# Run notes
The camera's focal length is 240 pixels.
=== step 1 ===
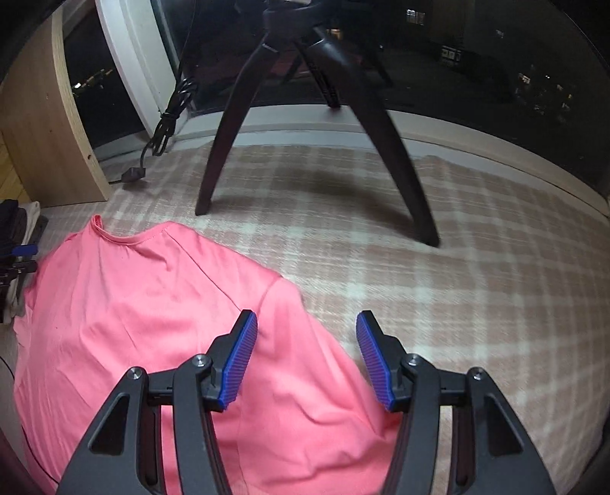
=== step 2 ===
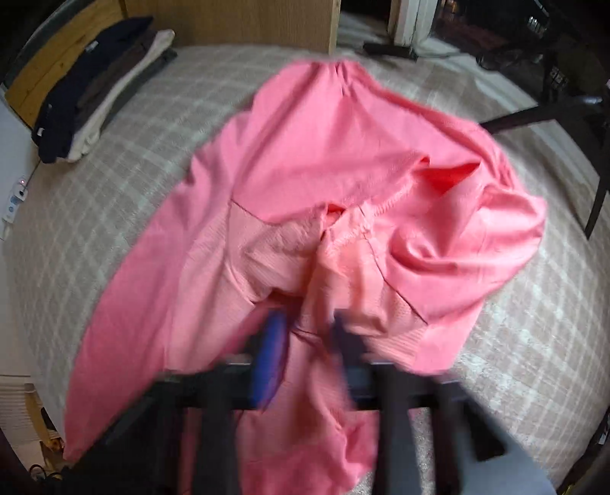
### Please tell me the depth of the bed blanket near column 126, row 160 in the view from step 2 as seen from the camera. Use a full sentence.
The bed blanket near column 126, row 160 in the view from step 2 sits about 8.2 inches away.

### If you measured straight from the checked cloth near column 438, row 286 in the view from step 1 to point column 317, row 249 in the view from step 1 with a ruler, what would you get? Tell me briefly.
Close to 3.6 inches.

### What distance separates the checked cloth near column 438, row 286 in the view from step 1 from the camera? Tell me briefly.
Maybe 5.7 inches.

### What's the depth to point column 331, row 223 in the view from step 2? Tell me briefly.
Estimated at 5.3 inches.

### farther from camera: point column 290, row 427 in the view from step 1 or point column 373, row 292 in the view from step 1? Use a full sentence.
Point column 373, row 292 in the view from step 1 lies farther out.

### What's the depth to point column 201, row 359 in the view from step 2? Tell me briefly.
It's about 5.1 inches away.

